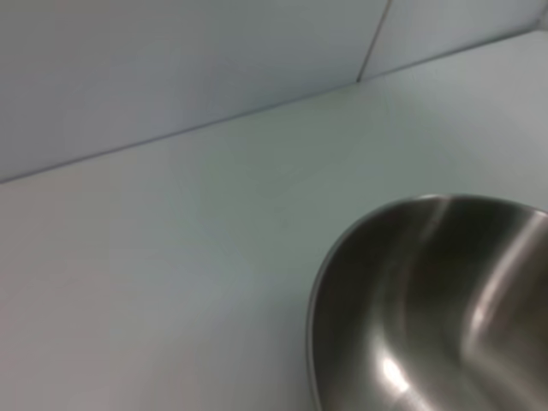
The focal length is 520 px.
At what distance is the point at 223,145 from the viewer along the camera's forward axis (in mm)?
424

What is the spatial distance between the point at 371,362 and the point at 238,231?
4.90 inches

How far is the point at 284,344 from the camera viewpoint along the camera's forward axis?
0.307 metres

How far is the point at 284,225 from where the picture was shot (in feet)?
1.229

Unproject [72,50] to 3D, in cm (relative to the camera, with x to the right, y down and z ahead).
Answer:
(-11.5, -9.3, 31.0)

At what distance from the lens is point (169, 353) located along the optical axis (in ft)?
0.950

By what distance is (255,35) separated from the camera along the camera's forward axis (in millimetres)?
398

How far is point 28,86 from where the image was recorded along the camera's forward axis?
0.309 meters

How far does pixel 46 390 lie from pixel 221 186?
0.183 m

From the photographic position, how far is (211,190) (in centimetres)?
38.5

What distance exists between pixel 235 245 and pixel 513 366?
18.8cm

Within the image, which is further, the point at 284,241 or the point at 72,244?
the point at 284,241

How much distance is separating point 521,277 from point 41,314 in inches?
11.05

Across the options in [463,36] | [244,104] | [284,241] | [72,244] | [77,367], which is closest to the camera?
[77,367]

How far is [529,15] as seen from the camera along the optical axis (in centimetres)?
70.7

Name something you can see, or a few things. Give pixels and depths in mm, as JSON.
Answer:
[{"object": "bowl", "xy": [437, 308], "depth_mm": 318}]

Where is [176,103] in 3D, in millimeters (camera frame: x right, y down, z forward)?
(-69, -79, 396)
